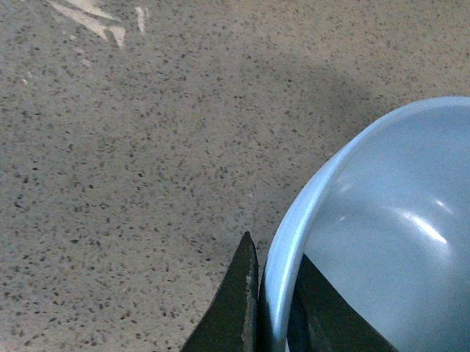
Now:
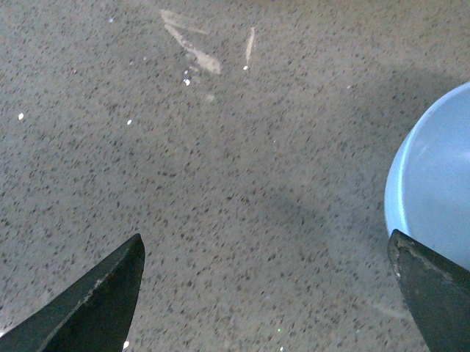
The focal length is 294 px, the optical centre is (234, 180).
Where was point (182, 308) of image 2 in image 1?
out of view
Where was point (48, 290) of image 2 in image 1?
out of view
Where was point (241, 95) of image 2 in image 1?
[101, 101]
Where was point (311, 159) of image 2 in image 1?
[185, 187]
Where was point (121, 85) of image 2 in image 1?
out of view
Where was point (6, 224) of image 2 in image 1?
out of view
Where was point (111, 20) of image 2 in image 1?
out of view
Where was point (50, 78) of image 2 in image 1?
out of view
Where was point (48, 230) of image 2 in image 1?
out of view
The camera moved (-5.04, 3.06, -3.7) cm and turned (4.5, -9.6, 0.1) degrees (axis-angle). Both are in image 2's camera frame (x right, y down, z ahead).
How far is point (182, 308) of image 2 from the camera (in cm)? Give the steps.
Match in image 1: out of view, so can't triangulate
Depth by eye ≈ 17.0 cm
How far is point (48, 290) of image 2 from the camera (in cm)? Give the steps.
Match in image 1: out of view, so can't triangulate
Depth by eye ≈ 17.2 cm
